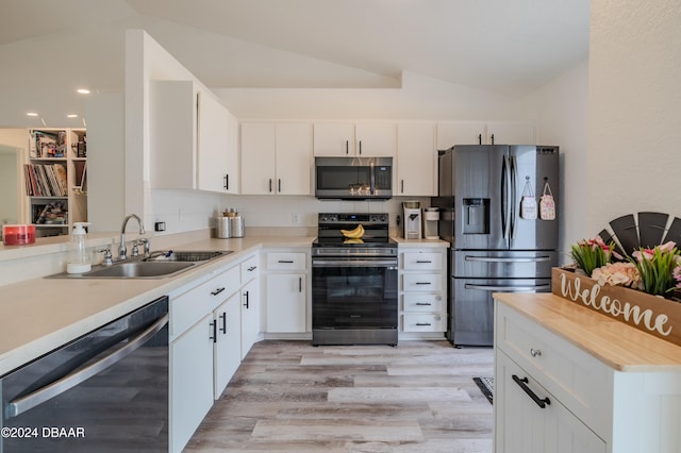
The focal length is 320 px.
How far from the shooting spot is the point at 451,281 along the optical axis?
117 inches

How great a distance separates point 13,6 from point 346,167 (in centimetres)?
332

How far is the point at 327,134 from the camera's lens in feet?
10.8

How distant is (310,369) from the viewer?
2.52 meters

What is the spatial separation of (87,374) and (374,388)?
179 cm

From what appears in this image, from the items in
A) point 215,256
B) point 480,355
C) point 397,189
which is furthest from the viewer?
point 397,189

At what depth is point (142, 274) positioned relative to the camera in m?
1.92

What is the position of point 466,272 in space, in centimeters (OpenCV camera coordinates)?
(114, 42, 290)

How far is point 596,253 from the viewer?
3.89 feet

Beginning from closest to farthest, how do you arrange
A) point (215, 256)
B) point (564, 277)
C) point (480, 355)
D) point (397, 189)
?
point (564, 277) < point (215, 256) < point (480, 355) < point (397, 189)

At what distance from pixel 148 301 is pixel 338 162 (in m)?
2.27

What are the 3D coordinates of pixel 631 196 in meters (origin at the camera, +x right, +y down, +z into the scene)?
(1.06, -0.11, 1.17)

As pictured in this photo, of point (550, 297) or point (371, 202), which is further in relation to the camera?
point (371, 202)

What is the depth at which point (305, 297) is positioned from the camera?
2.98 meters

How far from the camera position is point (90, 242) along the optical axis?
171cm

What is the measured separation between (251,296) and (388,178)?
1707mm

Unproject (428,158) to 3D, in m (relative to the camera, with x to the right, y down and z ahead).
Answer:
(0.90, -0.69, 3.30)

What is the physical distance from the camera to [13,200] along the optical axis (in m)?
3.98

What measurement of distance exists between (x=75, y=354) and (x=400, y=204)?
3.08 meters

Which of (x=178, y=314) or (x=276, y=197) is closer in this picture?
(x=178, y=314)

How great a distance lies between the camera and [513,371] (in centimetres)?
117

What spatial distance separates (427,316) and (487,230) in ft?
3.17
